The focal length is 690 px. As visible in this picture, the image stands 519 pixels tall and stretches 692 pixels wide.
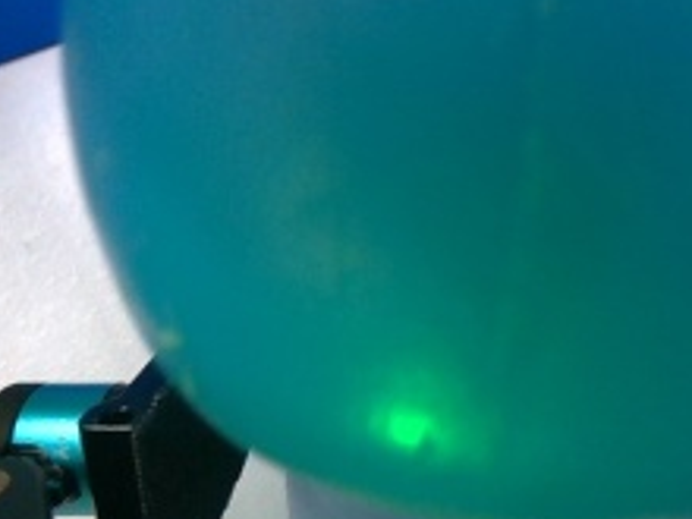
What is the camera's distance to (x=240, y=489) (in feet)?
0.574

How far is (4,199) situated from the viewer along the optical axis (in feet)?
0.845

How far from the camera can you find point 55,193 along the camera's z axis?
0.257m

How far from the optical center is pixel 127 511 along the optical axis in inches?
3.04

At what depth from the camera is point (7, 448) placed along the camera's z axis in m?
0.078

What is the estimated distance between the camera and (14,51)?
1.038ft

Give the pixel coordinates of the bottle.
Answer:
(558, 196)

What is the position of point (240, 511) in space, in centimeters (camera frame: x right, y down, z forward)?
(-2.6, 6.3, 17.1)

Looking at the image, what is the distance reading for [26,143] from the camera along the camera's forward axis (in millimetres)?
278

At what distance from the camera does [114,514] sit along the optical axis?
0.077 meters
